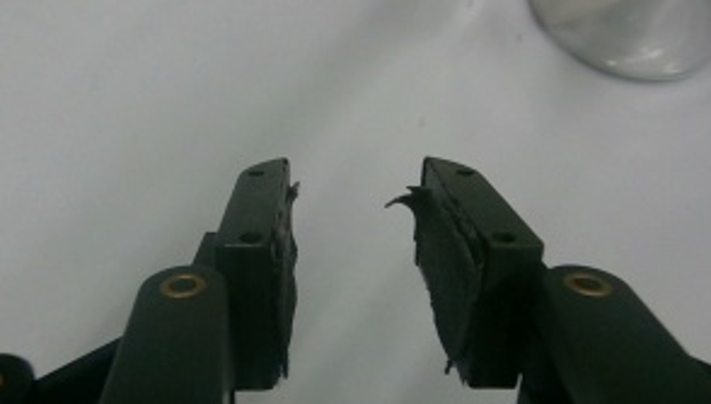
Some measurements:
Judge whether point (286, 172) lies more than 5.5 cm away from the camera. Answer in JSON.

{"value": true}

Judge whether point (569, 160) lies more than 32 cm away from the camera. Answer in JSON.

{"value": false}

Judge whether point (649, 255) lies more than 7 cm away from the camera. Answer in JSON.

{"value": true}

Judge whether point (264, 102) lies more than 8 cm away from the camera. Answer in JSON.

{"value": true}

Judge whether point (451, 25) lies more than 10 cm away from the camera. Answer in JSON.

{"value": true}

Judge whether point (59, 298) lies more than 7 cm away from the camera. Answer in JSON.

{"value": true}

